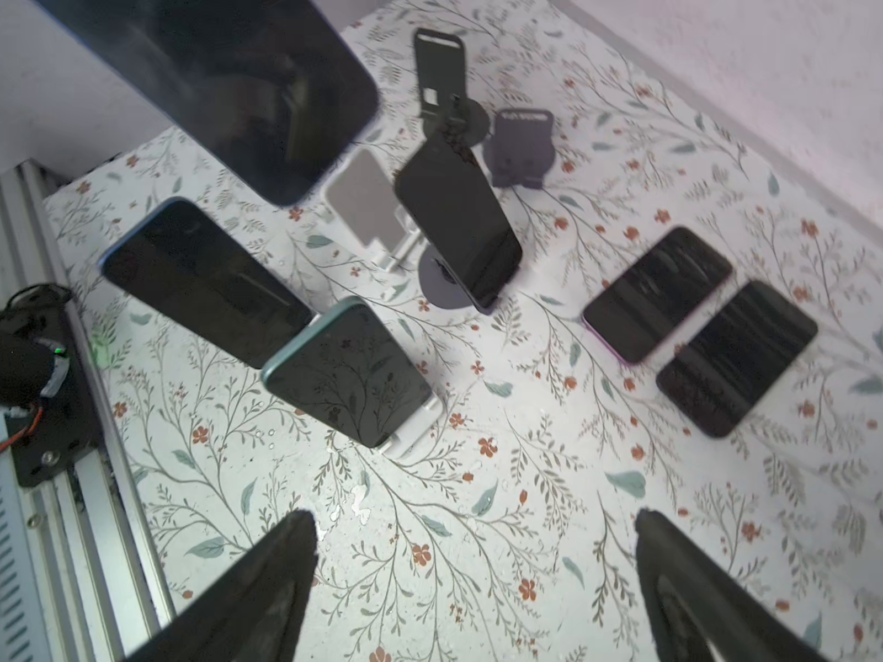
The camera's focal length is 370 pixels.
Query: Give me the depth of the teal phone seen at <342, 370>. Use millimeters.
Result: 235 mm
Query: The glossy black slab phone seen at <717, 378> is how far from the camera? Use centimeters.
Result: 33.1 cm
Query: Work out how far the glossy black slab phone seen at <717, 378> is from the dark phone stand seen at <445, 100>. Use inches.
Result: 15.0 in
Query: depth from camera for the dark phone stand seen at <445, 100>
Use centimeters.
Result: 40.9 cm
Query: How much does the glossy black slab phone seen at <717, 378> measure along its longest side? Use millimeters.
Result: 146 mm
